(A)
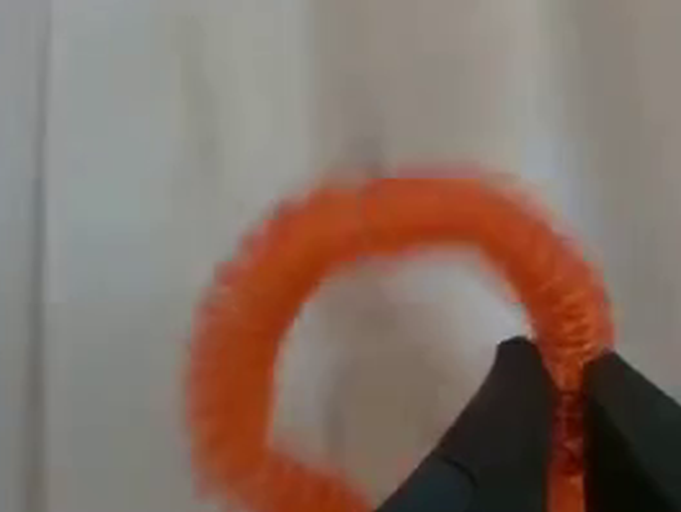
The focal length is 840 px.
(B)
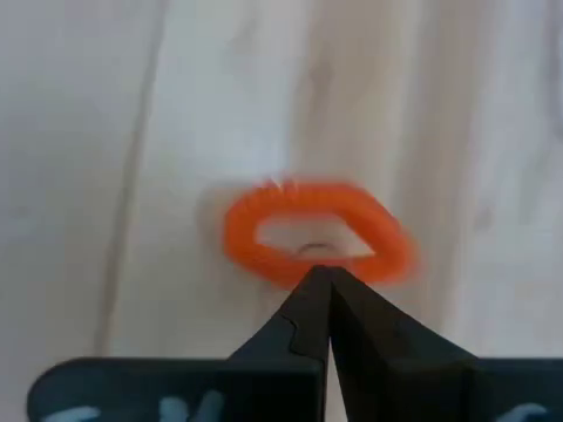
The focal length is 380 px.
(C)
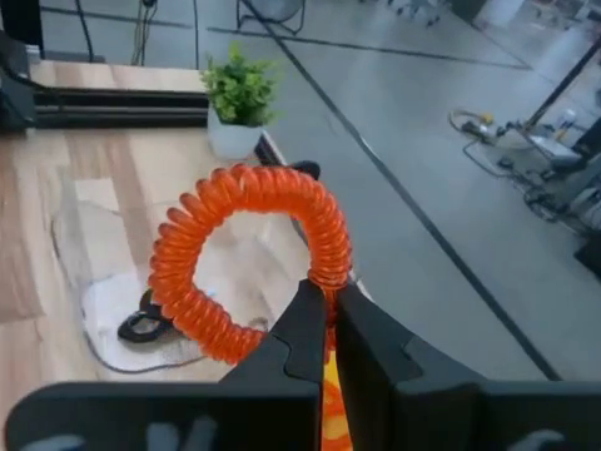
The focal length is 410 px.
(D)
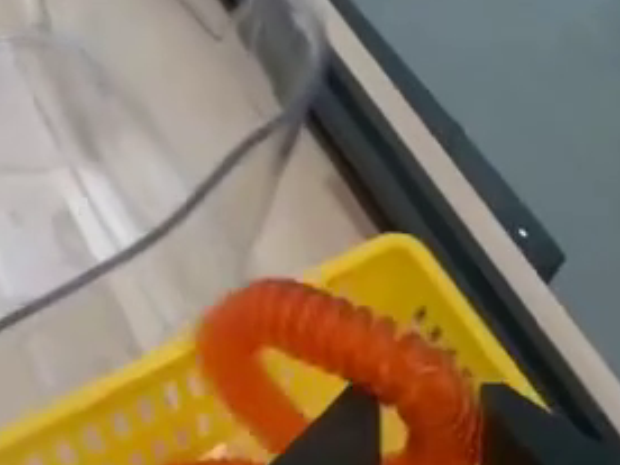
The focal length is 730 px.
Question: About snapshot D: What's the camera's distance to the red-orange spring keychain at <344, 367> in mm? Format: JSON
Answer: {"answer_mm": 103}

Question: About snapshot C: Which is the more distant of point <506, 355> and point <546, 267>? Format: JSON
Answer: {"answer": "point <546, 267>"}

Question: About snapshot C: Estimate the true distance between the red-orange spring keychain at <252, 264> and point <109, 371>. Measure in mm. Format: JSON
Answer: {"answer_mm": 199}

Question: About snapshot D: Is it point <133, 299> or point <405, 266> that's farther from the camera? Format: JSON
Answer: {"answer": "point <133, 299>"}

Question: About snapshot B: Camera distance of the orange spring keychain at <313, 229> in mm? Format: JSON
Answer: {"answer_mm": 128}

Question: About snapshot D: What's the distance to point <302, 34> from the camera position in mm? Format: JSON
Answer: {"answer_mm": 297}

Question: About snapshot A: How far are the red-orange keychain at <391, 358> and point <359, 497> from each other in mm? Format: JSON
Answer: {"answer_mm": 23}

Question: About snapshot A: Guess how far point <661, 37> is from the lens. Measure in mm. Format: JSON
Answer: {"answer_mm": 150}

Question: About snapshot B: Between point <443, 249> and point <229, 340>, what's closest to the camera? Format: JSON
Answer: {"answer": "point <229, 340>"}

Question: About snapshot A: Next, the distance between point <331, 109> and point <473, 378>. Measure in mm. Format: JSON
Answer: {"answer_mm": 52}

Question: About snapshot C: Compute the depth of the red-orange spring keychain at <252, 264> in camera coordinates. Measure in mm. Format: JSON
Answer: {"answer_mm": 503}

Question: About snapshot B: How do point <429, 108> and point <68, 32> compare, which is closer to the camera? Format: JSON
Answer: {"answer": "point <68, 32>"}

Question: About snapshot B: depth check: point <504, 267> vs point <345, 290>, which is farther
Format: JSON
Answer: {"answer": "point <504, 267>"}

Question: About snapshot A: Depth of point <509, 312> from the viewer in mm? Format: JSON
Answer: {"answer_mm": 141}

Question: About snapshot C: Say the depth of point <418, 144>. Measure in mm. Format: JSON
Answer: {"answer_mm": 2821}

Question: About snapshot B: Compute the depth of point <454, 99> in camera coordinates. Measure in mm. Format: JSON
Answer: {"answer_mm": 147}

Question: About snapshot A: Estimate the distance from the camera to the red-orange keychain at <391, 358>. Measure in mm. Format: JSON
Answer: {"answer_mm": 141}

